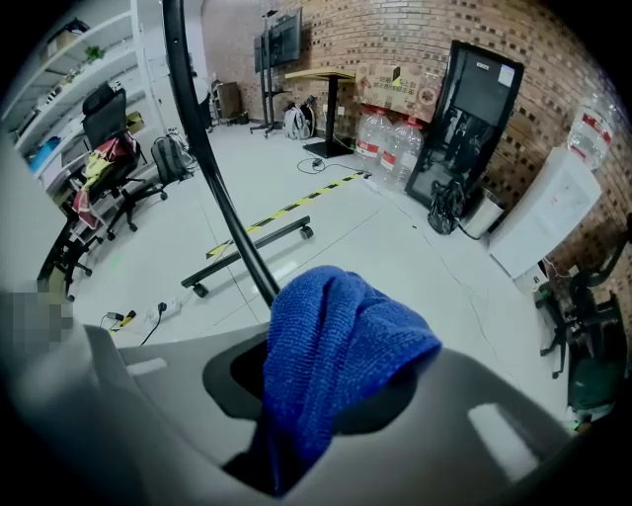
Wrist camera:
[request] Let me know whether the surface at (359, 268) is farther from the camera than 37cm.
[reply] yep
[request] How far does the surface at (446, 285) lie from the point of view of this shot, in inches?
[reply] roughly 20.5in
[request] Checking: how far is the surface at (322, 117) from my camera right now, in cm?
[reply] roughly 142.5cm
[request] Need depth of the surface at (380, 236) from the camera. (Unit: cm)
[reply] roughly 67.4cm
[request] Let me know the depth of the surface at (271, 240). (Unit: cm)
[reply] roughly 56.3cm
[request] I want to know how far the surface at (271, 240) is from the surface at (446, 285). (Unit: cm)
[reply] roughly 77.9cm
